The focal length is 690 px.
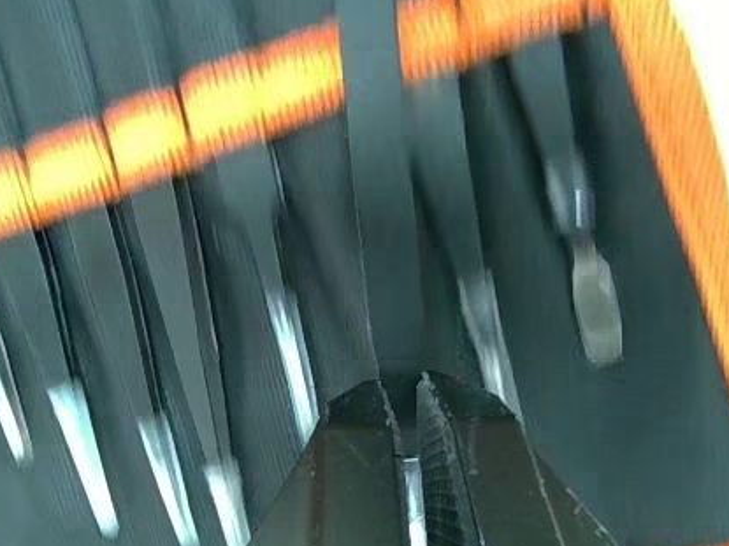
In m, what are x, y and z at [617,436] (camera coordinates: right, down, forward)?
(0.040, 0.026, 0.109)

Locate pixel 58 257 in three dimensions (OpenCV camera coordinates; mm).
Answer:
(-57, -3, 128)

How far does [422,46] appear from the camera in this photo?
0.359ft

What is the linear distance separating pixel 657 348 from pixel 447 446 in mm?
50

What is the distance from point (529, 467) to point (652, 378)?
0.155 ft

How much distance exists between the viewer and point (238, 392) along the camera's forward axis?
0.401 ft

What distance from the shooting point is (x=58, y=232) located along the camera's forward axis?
4.99 inches

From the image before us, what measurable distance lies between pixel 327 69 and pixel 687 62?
0.175 ft

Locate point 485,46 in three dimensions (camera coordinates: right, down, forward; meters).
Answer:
(0.018, -0.034, 0.109)

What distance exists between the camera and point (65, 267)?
5.04 inches

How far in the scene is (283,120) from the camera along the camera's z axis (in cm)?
11.6

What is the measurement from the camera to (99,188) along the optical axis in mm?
123

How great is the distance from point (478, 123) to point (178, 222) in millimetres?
53

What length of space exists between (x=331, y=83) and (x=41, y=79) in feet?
0.173

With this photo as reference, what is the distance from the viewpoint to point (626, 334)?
0.354 feet

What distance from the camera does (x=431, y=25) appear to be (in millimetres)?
109

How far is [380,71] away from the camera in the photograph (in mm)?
109

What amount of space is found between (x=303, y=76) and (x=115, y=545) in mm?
93
